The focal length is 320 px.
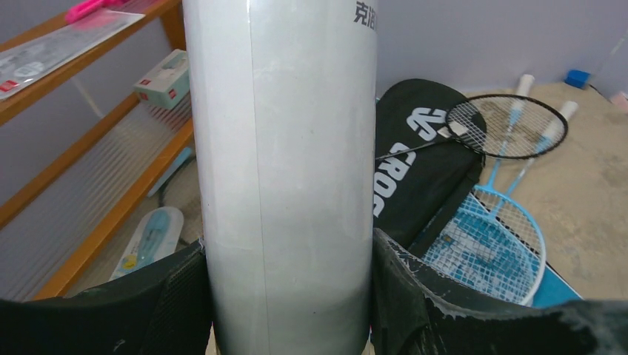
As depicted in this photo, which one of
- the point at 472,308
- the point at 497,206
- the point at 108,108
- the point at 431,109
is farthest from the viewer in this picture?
the point at 431,109

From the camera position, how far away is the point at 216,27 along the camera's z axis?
0.081 metres

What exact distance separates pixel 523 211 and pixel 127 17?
613mm

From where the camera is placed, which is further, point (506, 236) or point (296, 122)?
point (506, 236)

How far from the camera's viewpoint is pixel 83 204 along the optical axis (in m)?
0.434

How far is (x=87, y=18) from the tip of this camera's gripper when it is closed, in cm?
40.4

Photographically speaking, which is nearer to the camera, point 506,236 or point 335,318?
point 335,318

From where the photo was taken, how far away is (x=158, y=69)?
493 millimetres

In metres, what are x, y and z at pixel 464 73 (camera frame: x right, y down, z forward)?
(0.336, -0.247, 0.729)

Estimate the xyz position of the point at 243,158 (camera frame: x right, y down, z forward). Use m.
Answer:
(-0.020, -0.006, 0.085)

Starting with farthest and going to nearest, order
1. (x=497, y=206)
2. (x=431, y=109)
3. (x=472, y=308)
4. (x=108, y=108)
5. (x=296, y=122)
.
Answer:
(x=431, y=109) > (x=497, y=206) > (x=108, y=108) > (x=296, y=122) > (x=472, y=308)

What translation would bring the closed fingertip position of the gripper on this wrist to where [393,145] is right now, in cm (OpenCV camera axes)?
(15.1, -9.2, 46.0)

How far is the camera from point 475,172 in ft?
1.848

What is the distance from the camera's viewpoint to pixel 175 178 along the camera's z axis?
58.1cm

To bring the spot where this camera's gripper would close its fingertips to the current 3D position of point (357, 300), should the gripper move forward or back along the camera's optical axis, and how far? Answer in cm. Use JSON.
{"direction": "back", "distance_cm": 4.5}

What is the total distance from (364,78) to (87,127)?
0.504m

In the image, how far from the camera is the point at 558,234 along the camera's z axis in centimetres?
51.1

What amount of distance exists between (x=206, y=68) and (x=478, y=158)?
1.951ft

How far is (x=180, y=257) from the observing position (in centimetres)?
10.3

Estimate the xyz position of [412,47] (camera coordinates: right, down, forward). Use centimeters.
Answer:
(19.4, -27.4, 65.3)

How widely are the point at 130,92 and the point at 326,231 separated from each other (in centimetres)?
54.9

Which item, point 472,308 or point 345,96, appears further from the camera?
point 345,96

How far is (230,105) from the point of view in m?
0.083

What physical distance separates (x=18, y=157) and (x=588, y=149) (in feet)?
3.078

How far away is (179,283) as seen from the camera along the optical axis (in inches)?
3.49

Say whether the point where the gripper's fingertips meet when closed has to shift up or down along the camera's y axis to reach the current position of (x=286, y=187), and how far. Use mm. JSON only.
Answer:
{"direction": "up", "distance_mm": 23}
